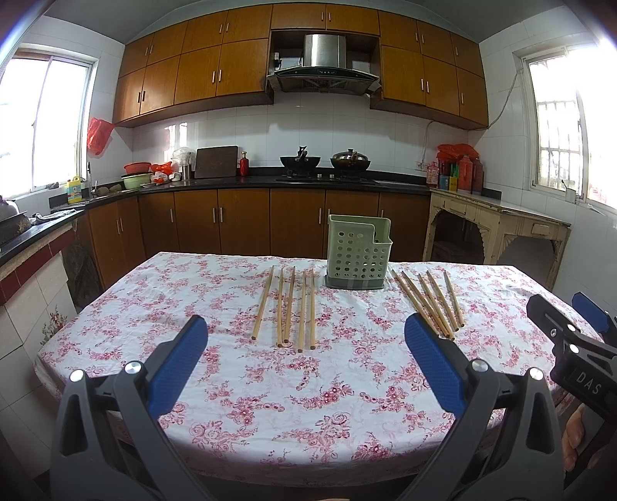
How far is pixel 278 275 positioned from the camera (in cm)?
53.3

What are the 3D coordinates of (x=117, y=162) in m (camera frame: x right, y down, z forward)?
(-1.965, -0.917, 1.730)

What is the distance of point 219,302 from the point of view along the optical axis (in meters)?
0.412

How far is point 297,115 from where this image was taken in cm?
187.0

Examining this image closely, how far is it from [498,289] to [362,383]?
50.2 cm

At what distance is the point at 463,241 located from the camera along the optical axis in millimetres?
1588

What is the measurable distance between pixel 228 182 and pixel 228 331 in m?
1.490

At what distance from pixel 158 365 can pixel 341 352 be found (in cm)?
28.3

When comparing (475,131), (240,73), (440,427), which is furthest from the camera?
(475,131)

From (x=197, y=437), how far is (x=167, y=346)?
182mm

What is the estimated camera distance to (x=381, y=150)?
6.446 ft

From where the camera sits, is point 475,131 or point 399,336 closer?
point 399,336

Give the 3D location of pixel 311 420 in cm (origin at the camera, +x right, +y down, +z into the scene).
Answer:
(0.4, 18.1, 20.6)

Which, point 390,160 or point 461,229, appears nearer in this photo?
point 461,229

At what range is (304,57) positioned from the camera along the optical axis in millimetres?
1438

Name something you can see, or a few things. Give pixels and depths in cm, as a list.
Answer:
- green perforated utensil holder (358,253): 45.7 cm
- table (308,404): 22.7 cm

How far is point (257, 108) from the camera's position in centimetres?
184.4

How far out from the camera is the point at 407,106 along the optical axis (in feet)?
5.181
